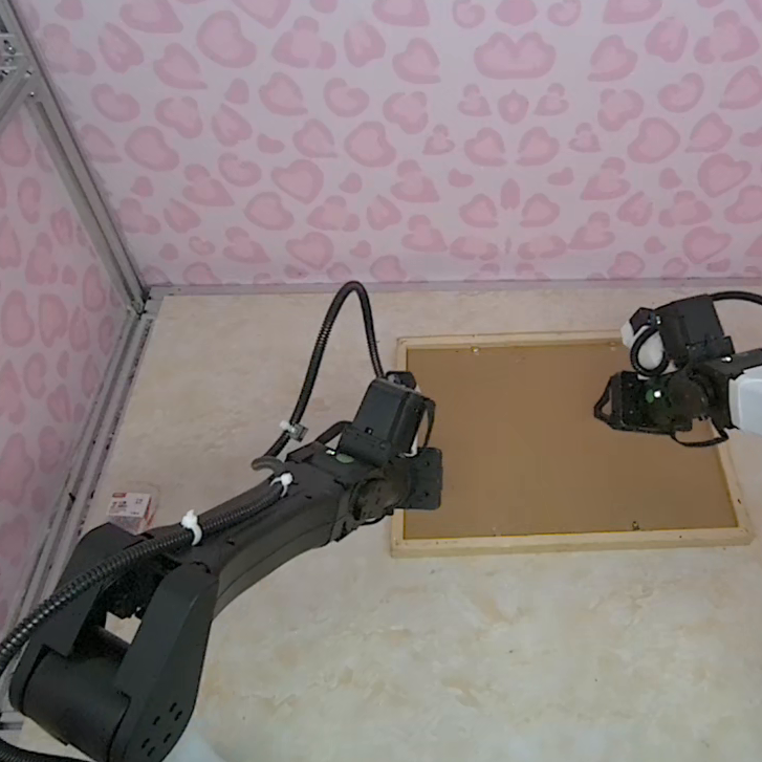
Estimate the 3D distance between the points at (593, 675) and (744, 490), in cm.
30.7
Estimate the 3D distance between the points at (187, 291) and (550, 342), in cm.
58.0
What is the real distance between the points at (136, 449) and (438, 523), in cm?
42.2
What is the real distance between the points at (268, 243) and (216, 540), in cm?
75.0
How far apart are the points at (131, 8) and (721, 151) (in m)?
0.774
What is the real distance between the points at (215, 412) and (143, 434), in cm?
9.7
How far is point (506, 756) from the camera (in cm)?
80.9
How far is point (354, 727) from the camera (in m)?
0.833
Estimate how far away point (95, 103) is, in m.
1.018
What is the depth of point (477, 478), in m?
0.999
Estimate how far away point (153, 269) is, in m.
1.246
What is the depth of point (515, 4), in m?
0.931
